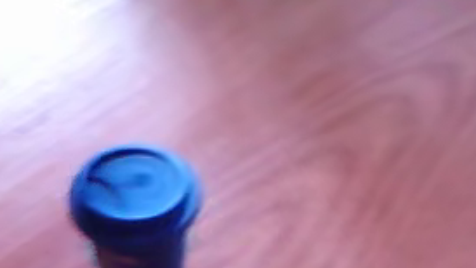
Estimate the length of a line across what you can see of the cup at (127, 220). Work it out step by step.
Actual size ~ 3.2 cm
Edges: (70, 205), (184, 235)
Apparent size = sqrt((184 - 70)**2 + (235 - 205)**2) = 118 px
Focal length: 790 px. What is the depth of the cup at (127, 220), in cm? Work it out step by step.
Depth = focal length * actual size / apparent size = 790 * 3.2 / 118 = 21.4 cm
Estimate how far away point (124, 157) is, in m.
0.220
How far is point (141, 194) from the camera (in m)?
0.210
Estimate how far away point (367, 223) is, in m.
0.254
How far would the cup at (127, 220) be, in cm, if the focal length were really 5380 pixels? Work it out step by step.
Depth = focal length * actual size / apparent size = 5380 * 3.2 / 118 = 145.9 cm
